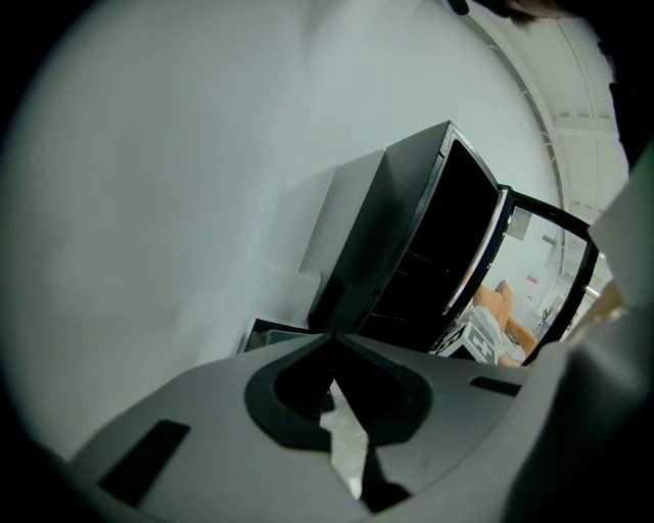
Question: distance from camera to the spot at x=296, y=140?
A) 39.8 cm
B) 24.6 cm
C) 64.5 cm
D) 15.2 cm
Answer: A

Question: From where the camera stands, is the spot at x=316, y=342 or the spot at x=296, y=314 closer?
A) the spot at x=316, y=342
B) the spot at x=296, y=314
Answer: A

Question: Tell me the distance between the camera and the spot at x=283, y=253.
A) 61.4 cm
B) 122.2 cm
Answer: A

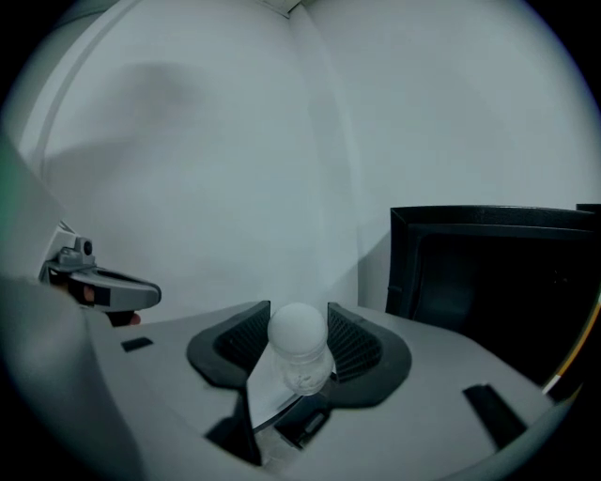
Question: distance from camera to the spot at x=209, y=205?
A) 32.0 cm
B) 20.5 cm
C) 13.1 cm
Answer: A

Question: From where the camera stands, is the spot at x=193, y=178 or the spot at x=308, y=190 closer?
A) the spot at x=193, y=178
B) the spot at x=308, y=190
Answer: A

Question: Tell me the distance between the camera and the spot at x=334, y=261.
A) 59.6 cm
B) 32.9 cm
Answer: A

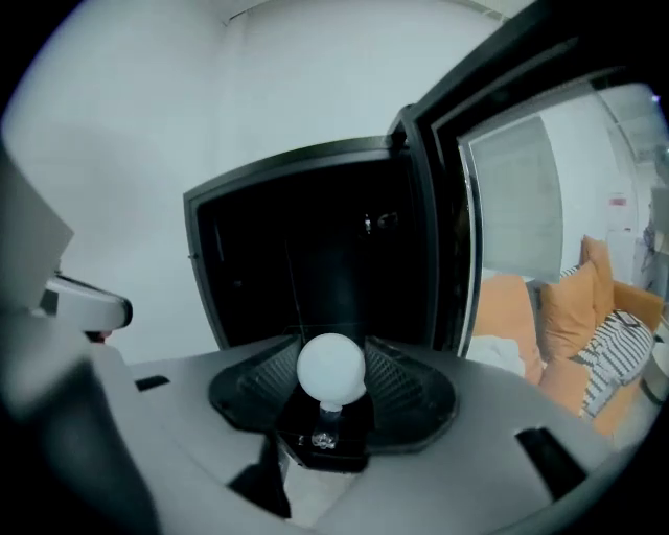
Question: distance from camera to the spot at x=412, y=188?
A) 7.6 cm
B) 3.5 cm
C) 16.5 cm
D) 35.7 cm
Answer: C

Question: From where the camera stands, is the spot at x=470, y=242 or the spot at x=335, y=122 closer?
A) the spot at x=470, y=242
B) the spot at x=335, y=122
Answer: A

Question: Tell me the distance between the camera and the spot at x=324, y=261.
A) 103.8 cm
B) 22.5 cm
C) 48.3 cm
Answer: C

